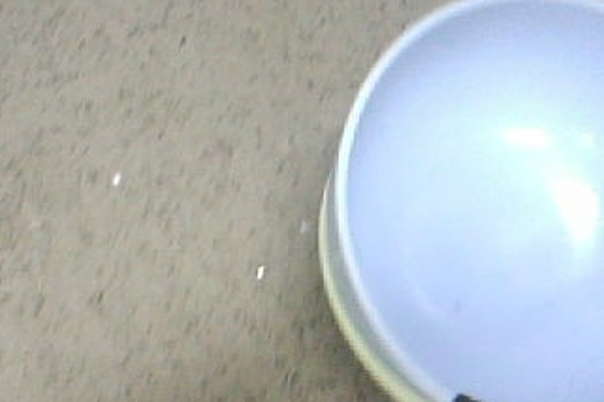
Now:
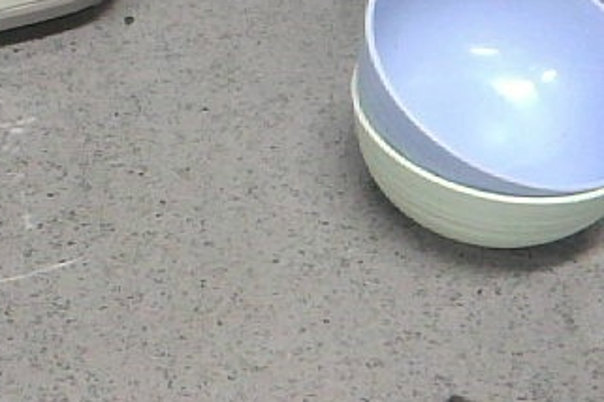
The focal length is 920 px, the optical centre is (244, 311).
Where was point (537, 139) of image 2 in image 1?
[585, 227]
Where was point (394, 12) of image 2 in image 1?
[380, 118]
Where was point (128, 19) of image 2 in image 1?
out of view
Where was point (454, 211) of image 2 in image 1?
out of view
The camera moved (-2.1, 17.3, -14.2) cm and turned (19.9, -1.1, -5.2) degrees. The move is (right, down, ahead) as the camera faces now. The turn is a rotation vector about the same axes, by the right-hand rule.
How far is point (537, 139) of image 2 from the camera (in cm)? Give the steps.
In image 1: (585, 227)
Lens distortion: small
Without the rotation = (585, 227) rotated by (-19.9, 1.1, 5.2) degrees = (609, 586)
Parallax in y = 586 - 139 = 447 px
Pixels from centre = 586 - 311 = 275 px
Depth = (focal length × move down - pixels from centre × move ahead) / parallax = (920 × 17.3 - 275 × (-14.2)) / 447 = (15916 - (-3905)) / 447 = 19821 / 447 = 44.3 cm
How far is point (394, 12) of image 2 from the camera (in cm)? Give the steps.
In image 1: (380, 118)
Lens distortion: small
Without the rotation = (380, 118) rotated by (-19.9, 1.1, 5.2) degrees = (399, 455)
Parallax in y = 455 - 12 = 443 px
Pixels from centre = 455 - 311 = 144 px
Depth = (focal length × move down - pixels from centre × move ahead) / parallax = (920 × 17.3 - 144 × (-14.2)) / 443 = (15916 - (-2044.8)) / 443 = 17960.8 / 443 = 40.5 cm
